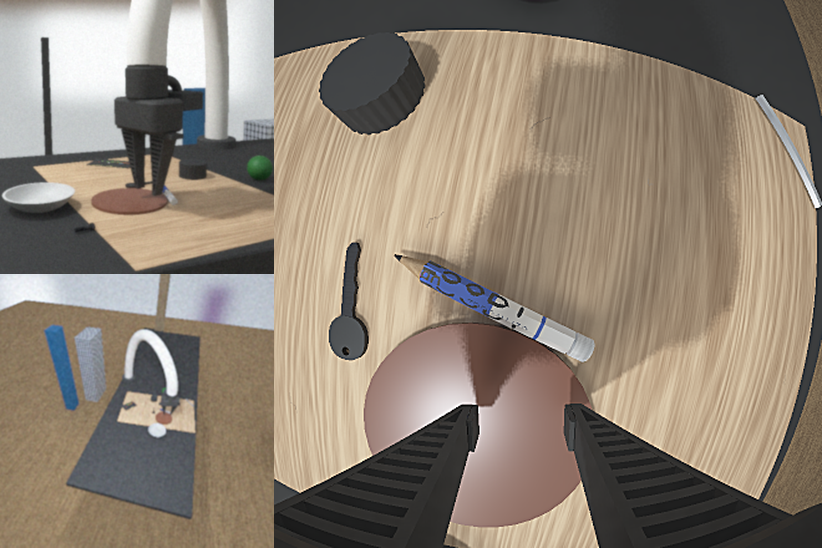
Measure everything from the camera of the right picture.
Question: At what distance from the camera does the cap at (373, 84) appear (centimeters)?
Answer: 9.7 cm

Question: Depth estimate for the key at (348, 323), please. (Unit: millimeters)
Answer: 112 mm

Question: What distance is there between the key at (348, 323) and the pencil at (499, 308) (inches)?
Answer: 2.7 in

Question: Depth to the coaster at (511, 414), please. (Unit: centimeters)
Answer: 11.6 cm

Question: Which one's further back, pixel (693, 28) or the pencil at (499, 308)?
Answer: pixel (693, 28)

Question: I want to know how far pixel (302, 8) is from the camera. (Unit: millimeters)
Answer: 119 mm

